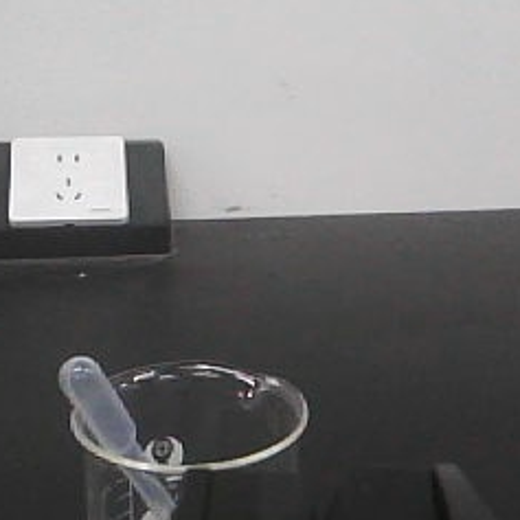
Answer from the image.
width check, the white wall socket vs 10 cm: is it wider
Reply YES or NO.
NO
Tell me how far into the scene the white wall socket sits, measured from the camera. I need it in centimetres. Just the number.
82.0
